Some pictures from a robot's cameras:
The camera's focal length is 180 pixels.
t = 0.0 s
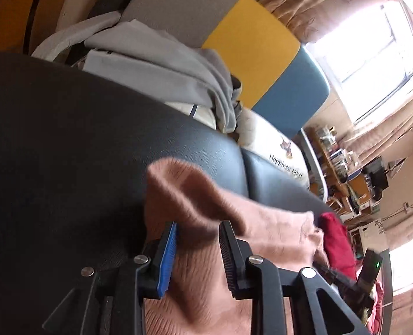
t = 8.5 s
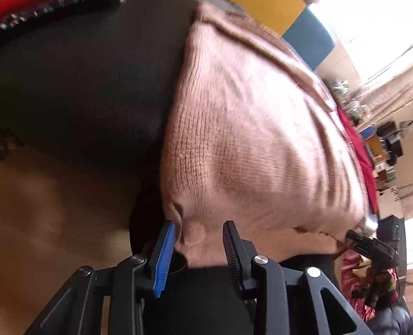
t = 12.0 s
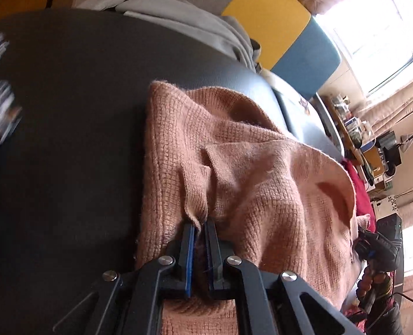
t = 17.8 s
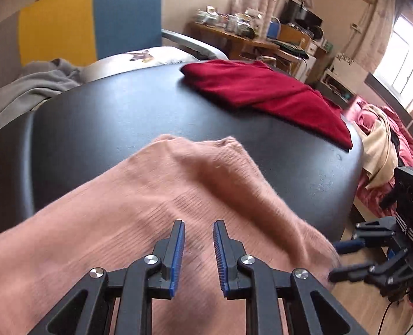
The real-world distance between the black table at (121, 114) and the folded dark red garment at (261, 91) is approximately 32.3 cm.
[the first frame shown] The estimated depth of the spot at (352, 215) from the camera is 165.6 cm.
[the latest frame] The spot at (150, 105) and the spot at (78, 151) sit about 16.4 cm from each other.
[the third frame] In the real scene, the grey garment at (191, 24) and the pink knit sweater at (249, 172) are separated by 54.9 cm, point to point.
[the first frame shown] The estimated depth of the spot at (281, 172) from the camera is 44.2 cm.
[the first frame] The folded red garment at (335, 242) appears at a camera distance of 43.1 cm.
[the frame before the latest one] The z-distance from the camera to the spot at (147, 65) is 17.7 cm.
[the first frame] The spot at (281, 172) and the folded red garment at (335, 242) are 31.5 cm apart.
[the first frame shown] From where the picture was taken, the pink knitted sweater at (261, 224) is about 22.4 cm away.
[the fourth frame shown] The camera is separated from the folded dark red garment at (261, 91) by 40.1 cm.
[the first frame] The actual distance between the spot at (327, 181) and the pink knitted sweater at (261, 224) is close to 125.9 cm.
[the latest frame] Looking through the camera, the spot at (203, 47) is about 70.6 cm away.
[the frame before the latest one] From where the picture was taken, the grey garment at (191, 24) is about 44.0 cm away.
